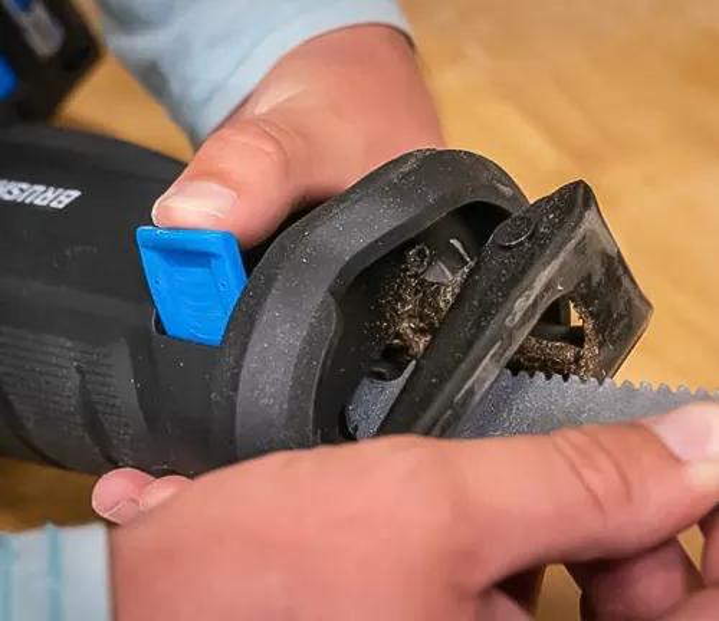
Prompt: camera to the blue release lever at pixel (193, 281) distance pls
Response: 40.7 cm

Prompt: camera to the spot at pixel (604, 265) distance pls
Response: 39.8 cm

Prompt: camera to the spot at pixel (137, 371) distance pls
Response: 43.6 cm

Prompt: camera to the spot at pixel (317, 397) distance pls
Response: 37.6 cm

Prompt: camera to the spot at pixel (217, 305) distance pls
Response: 40.6 cm

